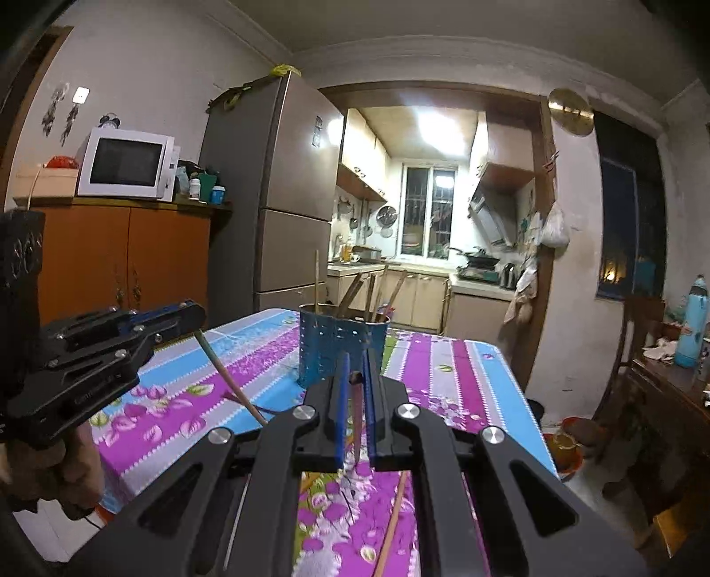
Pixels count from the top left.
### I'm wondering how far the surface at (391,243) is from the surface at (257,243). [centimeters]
284.5cm.

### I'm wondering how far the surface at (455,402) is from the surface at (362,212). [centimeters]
353.1cm.

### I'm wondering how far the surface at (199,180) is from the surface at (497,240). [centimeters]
251.5cm.

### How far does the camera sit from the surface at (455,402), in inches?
17.3in.

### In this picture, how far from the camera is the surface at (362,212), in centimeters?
370.7cm.

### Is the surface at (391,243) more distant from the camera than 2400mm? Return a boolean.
True

